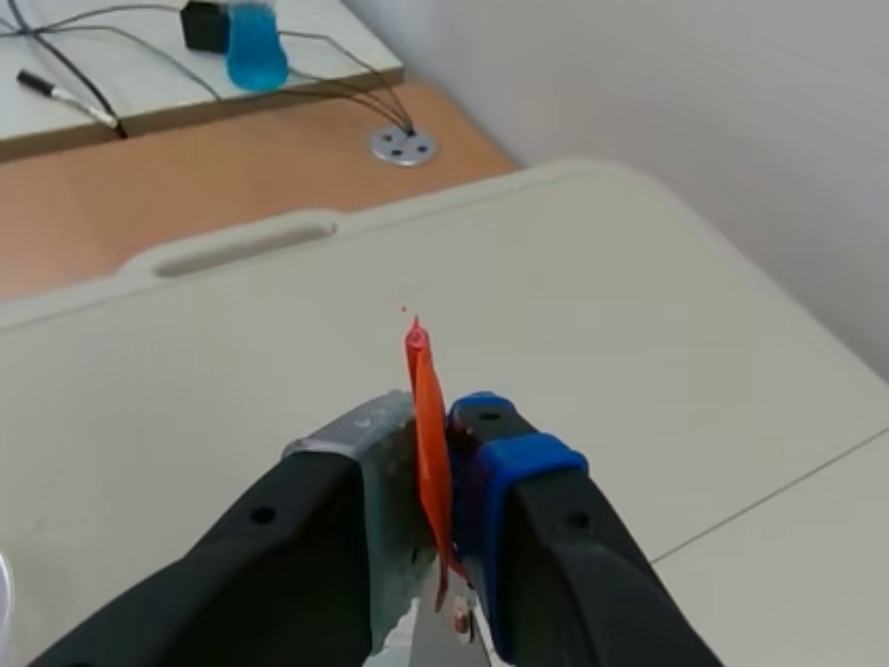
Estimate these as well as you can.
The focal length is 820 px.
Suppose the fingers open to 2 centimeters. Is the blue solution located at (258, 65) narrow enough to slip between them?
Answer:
No
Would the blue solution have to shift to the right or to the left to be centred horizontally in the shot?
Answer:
right
